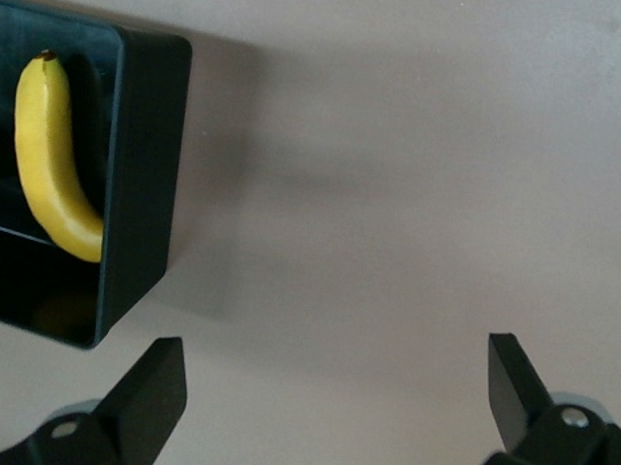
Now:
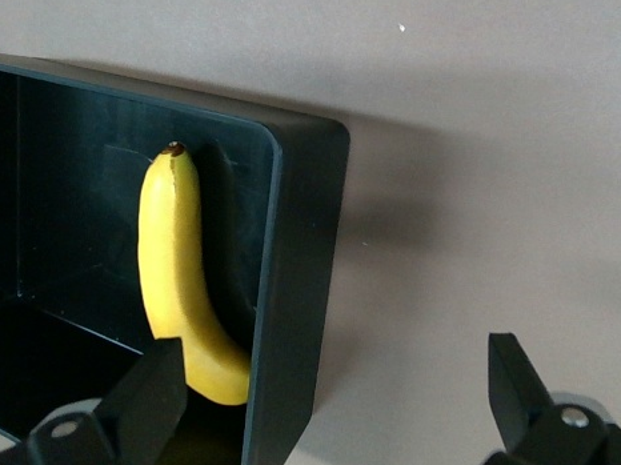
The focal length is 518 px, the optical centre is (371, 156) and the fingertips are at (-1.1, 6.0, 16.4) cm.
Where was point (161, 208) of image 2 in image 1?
[35, 102]
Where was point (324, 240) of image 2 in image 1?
[171, 128]
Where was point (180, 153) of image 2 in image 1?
[51, 59]
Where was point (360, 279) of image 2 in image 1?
[203, 164]
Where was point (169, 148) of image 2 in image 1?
[42, 54]
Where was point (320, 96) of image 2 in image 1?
[168, 17]
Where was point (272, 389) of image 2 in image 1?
[123, 248]
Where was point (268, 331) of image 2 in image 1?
[117, 200]
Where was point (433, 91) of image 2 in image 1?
[257, 18]
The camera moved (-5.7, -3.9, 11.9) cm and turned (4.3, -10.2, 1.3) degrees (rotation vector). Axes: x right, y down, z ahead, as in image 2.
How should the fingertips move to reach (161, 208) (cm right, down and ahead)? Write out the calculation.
Same point in image 1: (35, 102)
Lens distortion: small
Corrected for the turn = (35, 102) rotated by (-4.3, 10.2, -1.3) degrees = (154, 150)
Parallax in y = 150 - 208 = -58 px
Pixels from centre = 150 - 156 = -6 px
Depth = (focal length * move down - pixels from centre * move ahead) / parallax = (518 * (-3.9) - (-6) * 11.9) / (-58) = (-2020.2 - (-71.4)) / (-58) = -1948.8 / (-58) = 33.6 cm
Right of the camera = (x - centre x) * depth / focal length = (161 - 371) * 33.6 / 518 = -13.6 cm
Down from the camera = (y - centre y) * depth / focal length = (208 - 156) * 33.6 / 518 = 3.4 cm
From the fingertips = (right, down, depth) - fingertips = (-13.6, 3.4, 33.6) - (-1.1, 6.0, 16.4) = (-12.5, -2.6, 17.2) cm
If I closed now, would that point be between the fingertips? no
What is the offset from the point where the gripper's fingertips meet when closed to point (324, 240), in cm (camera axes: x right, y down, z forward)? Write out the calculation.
Same point in image 1: (171, 128)
Lens distortion: small
Corrected for the turn = (171, 128) rotated by (-4.3, 10.2, -1.3) degrees = (271, 171)
Parallax in y = 171 - 240 = -69 px
Pixels from centre = 171 - 156 = 15 px
Depth = (focal length * move down - pixels from centre * move ahead) / parallax = (518 * (-3.9) - 15 * 11.9) / (-69) = (-2020.2 - 178.5) / (-69) = -2198.7 / (-69) = 31.9 cm
Right of the camera = (x - centre x) * depth / focal length = (324 - 371) * 31.9 / 518 = -2.9 cm
Down from the camera = (y - centre y) * depth / focal length = (240 - 156) * 31.9 / 518 = 5.2 cm
From the fingertips = (right, down, depth) - fingertips = (-2.9, 5.2, 31.9) - (-1.1, 6.0, 16.4) = (-1.8, -0.8, 15.5) cm
If I closed now, would that point be between the fingertips? no
